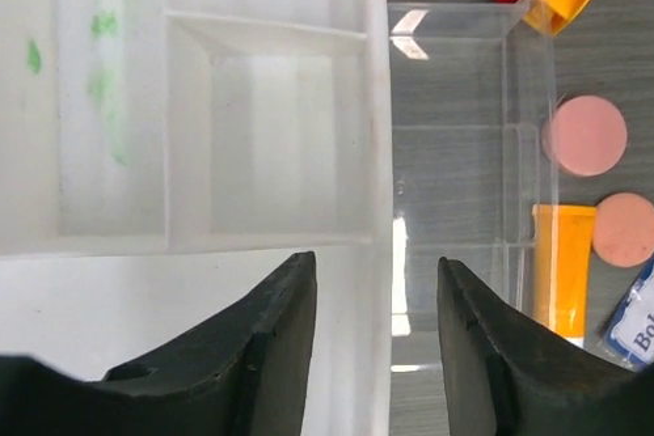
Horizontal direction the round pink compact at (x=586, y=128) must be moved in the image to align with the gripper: left.
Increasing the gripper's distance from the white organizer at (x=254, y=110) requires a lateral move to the right.
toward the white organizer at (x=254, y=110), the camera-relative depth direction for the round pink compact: closer
